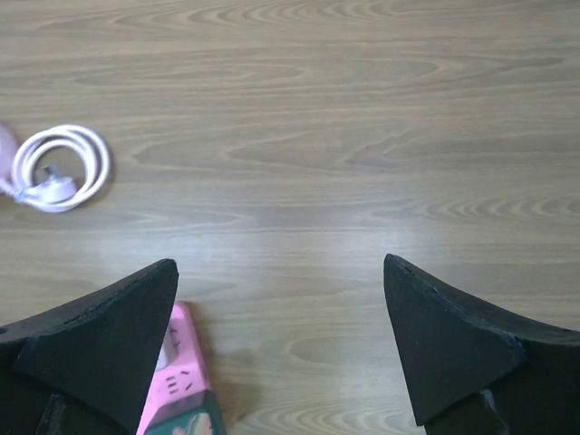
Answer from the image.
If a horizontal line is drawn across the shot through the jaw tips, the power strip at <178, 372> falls below it.
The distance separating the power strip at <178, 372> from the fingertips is 0.254 m.
